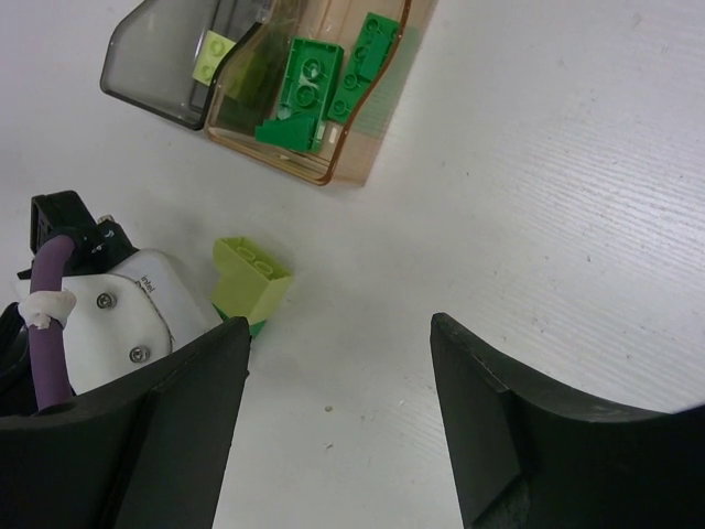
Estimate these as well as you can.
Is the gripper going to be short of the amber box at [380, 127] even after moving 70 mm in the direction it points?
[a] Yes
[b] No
a

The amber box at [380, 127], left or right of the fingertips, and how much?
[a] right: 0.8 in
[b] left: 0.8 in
a

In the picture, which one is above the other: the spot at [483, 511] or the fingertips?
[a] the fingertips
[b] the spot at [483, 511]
a

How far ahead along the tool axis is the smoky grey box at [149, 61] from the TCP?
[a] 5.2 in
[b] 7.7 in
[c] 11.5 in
b

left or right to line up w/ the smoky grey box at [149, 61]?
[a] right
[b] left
b

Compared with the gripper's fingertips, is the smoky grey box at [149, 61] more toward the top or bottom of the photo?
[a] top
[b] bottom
a

